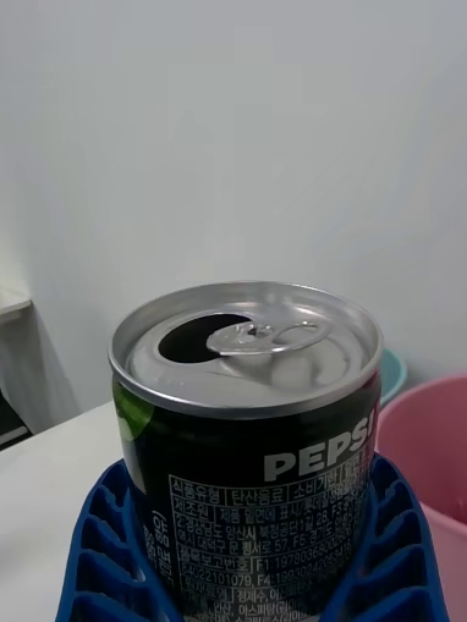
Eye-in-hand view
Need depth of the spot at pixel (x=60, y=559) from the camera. 22.3 inches.
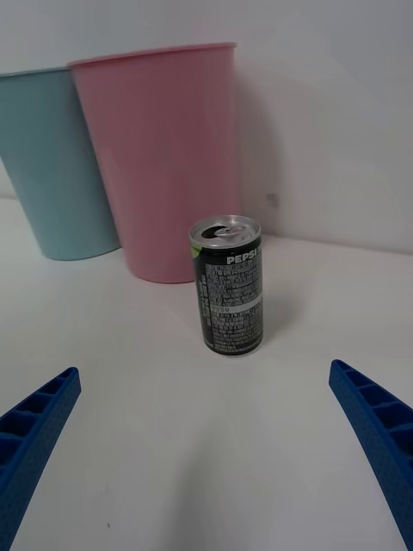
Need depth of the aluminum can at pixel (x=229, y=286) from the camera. 9.5 inches.
